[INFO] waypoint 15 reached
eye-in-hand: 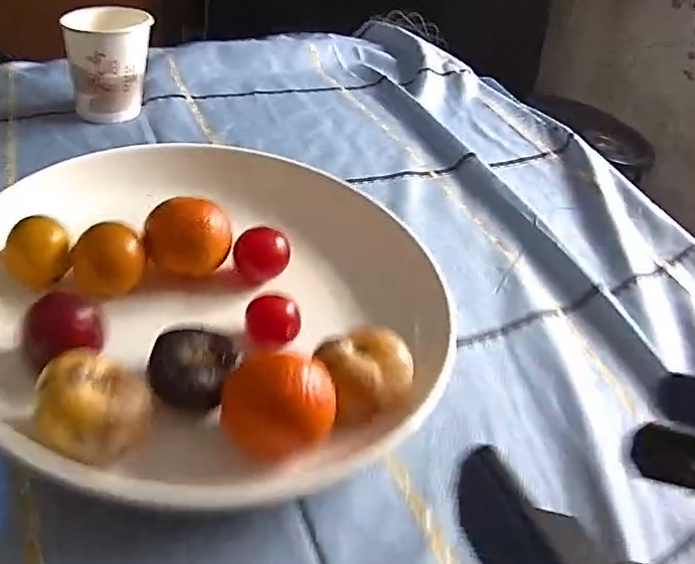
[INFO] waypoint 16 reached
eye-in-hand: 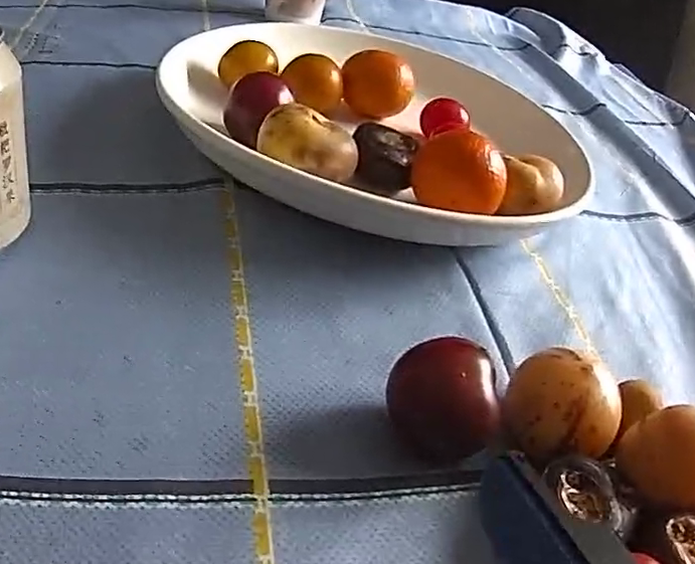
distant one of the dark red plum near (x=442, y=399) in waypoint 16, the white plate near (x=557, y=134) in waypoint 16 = the white plate
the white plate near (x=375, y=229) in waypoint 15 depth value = 36.5 cm
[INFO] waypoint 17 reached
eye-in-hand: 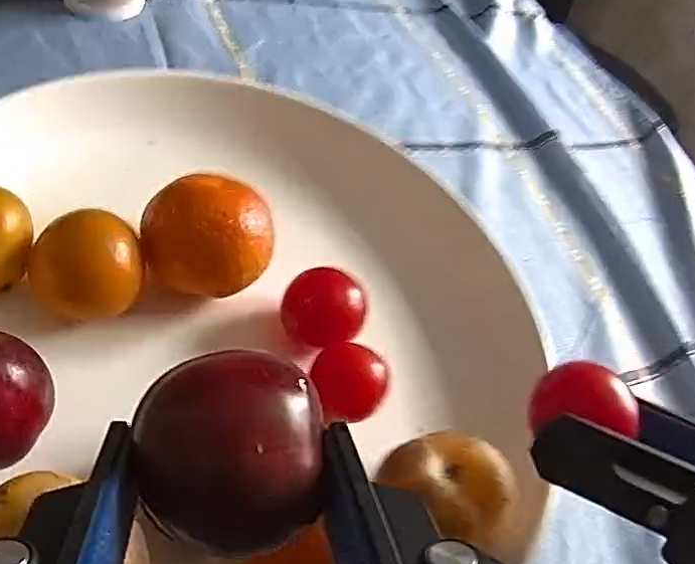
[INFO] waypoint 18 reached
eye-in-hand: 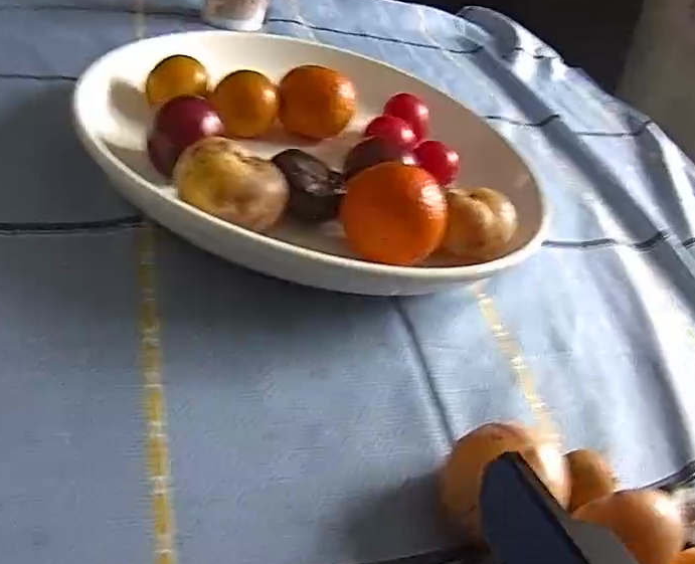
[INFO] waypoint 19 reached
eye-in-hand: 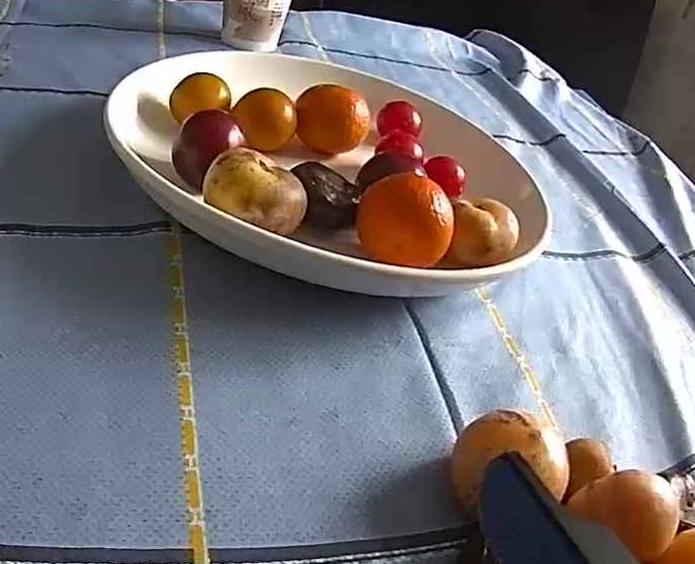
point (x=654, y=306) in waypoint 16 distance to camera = 31.6 cm
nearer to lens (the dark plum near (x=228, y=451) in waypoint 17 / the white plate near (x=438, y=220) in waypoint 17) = the dark plum
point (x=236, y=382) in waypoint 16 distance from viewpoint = 21.0 cm
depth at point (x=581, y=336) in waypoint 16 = 27.6 cm
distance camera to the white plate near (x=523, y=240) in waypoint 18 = 29.4 cm
